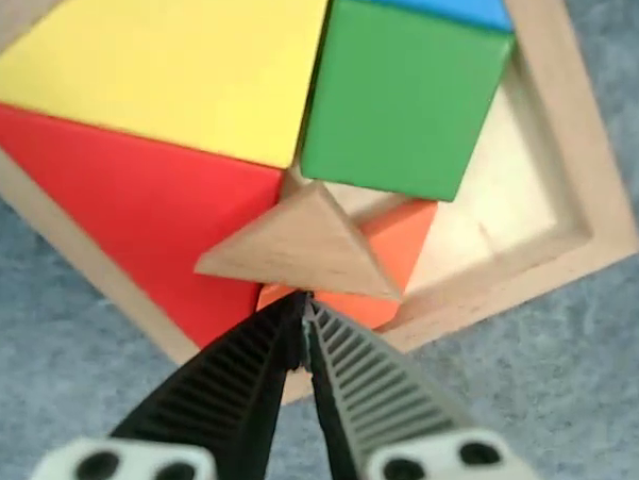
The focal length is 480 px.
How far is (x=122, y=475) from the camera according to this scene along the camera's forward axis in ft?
0.23

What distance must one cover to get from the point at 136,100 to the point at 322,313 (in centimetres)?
6.2

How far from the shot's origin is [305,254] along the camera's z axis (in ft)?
0.35

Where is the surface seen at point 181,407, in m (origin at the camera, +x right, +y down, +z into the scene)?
(-0.025, 0.030, 0.088)

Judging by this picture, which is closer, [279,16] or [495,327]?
[279,16]

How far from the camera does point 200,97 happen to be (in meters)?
0.10

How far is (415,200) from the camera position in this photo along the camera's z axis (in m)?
0.11

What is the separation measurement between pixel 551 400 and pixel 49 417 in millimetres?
161

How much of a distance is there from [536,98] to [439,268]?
0.05 metres

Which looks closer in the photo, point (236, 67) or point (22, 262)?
point (236, 67)

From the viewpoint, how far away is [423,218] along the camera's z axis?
110mm

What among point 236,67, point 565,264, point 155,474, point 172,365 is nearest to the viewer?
point 155,474

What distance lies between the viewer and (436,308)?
0.13 metres

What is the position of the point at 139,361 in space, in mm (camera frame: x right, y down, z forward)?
(-54, 36, 145)

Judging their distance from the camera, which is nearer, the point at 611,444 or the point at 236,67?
the point at 236,67

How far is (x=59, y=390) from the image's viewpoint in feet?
0.50

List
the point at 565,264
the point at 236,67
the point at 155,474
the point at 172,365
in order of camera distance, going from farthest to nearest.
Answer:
the point at 172,365 → the point at 565,264 → the point at 236,67 → the point at 155,474

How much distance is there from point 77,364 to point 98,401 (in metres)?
0.02

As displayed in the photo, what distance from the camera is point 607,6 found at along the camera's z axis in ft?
0.32

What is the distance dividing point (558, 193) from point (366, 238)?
47 mm

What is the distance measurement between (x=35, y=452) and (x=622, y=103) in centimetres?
20.3

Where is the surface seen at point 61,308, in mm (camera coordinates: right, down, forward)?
(-72, 19, 135)

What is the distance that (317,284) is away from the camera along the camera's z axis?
0.11 m
